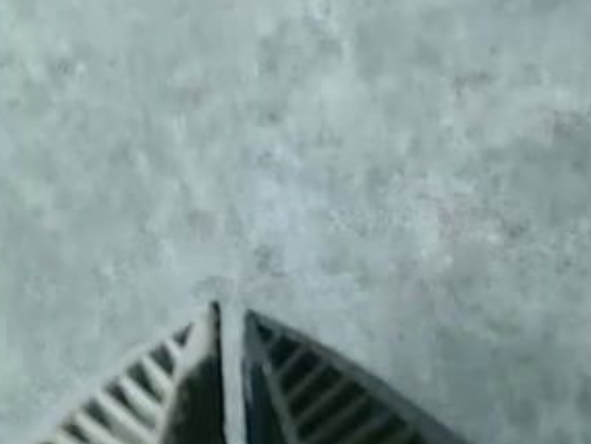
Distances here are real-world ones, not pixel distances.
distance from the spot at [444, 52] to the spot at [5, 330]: 0.11 metres
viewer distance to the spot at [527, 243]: 0.18 metres
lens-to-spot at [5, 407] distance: 0.19 metres
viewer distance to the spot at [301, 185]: 0.19 metres
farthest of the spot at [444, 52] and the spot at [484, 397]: the spot at [444, 52]
